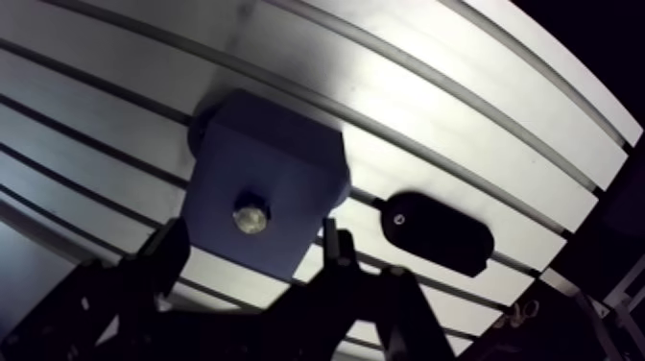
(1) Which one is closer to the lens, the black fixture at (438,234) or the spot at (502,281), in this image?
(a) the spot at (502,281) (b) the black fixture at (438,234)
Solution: b
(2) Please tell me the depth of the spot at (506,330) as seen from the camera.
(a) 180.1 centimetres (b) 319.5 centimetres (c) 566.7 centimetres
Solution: a
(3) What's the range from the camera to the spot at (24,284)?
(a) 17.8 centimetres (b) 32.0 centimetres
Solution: b
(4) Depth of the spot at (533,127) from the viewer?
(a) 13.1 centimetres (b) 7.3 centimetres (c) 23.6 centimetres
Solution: c
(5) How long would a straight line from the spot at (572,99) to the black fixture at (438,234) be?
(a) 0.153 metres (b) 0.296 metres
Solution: a
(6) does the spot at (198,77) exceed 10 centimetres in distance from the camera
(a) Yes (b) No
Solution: a
